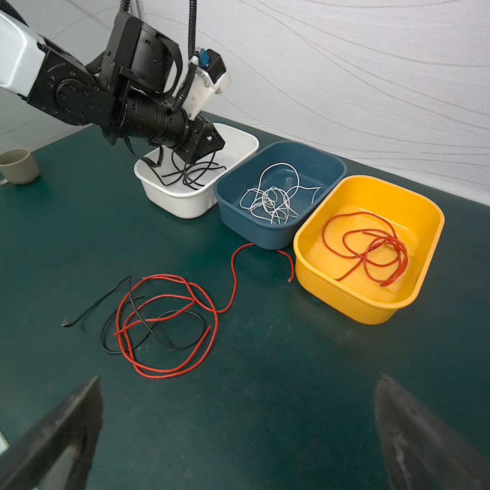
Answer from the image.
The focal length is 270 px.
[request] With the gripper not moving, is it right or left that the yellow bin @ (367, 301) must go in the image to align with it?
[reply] Left.
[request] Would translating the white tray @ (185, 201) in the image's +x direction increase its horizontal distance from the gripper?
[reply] No.
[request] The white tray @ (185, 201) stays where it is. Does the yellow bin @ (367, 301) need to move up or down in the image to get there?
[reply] Up.
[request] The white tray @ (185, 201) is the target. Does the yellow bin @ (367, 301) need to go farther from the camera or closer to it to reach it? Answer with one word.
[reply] Farther.
